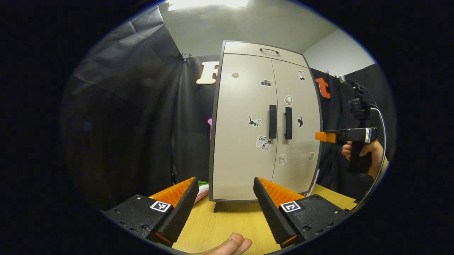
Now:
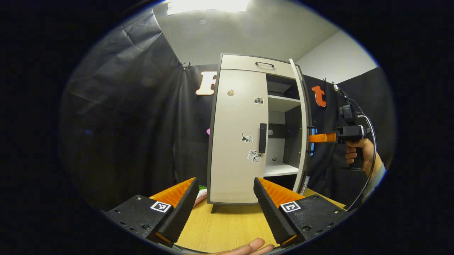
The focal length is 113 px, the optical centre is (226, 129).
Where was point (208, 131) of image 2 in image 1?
[209, 120]
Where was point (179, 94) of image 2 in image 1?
[178, 84]
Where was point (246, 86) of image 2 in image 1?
[251, 69]
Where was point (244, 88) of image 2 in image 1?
[249, 71]
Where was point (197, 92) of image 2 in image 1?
[198, 81]
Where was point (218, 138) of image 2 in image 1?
[221, 123]
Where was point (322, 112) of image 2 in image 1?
[327, 103]
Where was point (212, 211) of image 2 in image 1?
[215, 210]
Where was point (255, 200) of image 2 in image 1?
hidden
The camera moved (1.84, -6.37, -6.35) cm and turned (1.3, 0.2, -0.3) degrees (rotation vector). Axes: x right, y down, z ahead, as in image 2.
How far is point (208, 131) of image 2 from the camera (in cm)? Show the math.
Match in image 1: (209, 120)
Lens distortion: small
Corrected for the turn = (209, 120) rotated by (-1.3, -0.2, 0.3) degrees = (209, 122)
Disparity in y = 122 − 131 = -9 px, too small to triangulate
Depth by eye ≈ 92.3 cm
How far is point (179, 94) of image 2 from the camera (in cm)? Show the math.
Match in image 1: (178, 84)
Lens distortion: too large to triangulate
Depth by eye ≈ 97.1 cm
